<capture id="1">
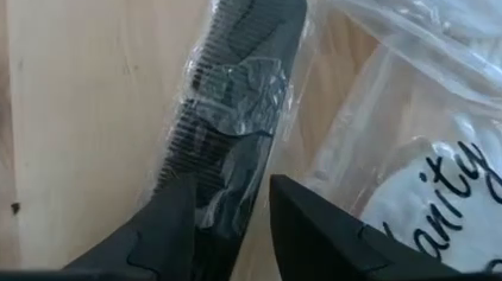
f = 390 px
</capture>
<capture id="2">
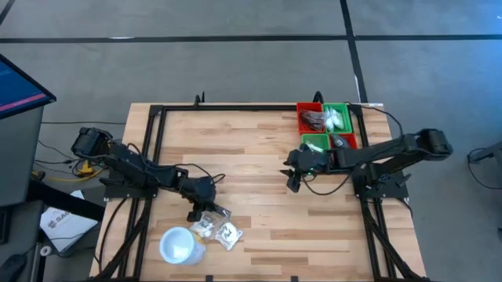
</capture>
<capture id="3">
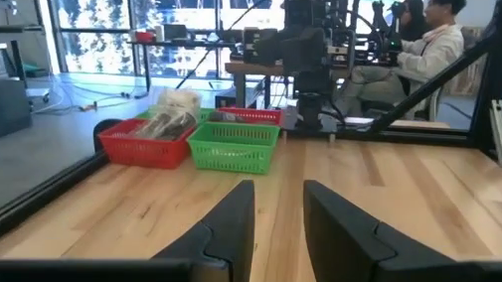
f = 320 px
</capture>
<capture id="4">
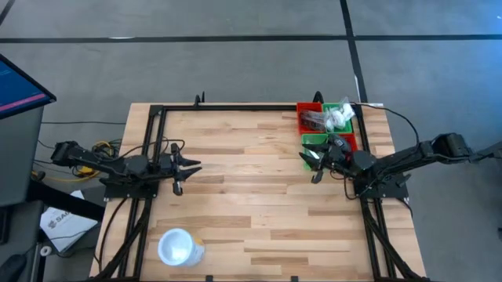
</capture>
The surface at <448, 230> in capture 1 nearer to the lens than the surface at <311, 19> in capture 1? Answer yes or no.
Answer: Yes.
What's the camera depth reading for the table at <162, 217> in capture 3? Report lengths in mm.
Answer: 437 millimeters.
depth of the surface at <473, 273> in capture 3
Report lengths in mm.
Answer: 36 millimeters.
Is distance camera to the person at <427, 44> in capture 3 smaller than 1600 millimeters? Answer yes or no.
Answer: No.
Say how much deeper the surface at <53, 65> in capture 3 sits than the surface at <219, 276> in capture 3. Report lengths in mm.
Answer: 4782 millimeters.
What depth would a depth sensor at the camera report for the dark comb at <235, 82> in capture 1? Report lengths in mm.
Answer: 120 millimeters.
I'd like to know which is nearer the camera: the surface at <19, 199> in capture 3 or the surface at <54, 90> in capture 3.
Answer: The surface at <19, 199> in capture 3.
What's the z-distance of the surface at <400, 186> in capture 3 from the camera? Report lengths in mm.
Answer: 523 millimeters.
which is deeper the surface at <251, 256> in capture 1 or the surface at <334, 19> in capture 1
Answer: The surface at <334, 19> in capture 1.
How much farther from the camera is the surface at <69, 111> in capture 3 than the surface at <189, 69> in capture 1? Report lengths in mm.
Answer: 3881 millimeters.
